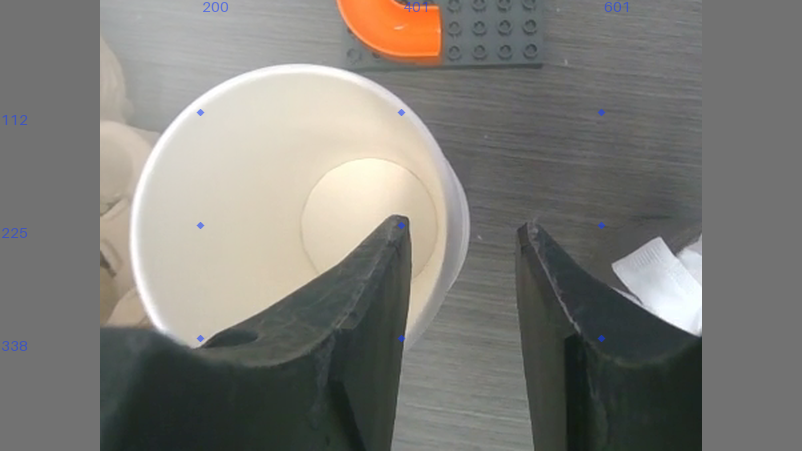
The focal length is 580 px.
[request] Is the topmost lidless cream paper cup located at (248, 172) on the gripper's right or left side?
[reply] Left.
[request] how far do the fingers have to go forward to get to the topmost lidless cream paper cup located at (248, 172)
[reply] 3.9 cm.
